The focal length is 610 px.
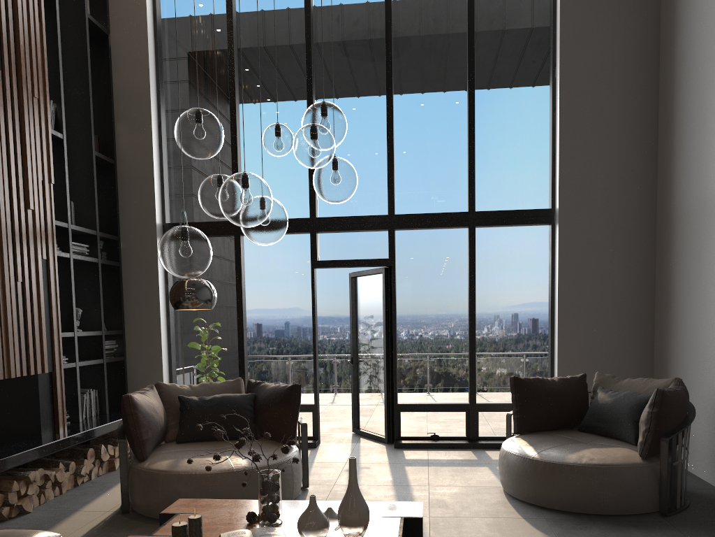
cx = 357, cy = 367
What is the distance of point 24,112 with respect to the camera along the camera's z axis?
486 centimetres

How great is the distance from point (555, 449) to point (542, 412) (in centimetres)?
71

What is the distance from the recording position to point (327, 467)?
584cm

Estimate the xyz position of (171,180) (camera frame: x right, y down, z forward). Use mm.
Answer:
(-2106, -2125, 6916)

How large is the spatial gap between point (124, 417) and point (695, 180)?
16.7 feet

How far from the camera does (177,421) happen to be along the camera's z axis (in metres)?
5.19

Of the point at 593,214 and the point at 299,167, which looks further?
the point at 299,167

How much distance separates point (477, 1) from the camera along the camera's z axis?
640cm

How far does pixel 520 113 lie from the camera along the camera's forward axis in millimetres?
6447

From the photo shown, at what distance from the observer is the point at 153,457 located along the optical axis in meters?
4.58

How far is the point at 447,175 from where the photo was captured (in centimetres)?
658

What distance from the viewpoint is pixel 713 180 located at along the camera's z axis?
4.93 metres

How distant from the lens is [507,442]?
4961 millimetres

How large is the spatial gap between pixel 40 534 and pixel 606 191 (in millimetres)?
5769

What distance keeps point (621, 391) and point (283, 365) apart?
3.56 meters

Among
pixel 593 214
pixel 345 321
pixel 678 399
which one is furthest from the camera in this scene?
pixel 345 321

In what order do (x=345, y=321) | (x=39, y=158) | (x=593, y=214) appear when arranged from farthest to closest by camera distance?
(x=345, y=321), (x=593, y=214), (x=39, y=158)

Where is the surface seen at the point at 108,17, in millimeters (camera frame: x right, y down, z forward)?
(-2668, -3757, 6550)

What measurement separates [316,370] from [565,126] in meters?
3.60

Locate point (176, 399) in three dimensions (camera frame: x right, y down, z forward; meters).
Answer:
(-1.56, 0.27, 5.26)

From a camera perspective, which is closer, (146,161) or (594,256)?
(594,256)

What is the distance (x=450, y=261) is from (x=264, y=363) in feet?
7.78
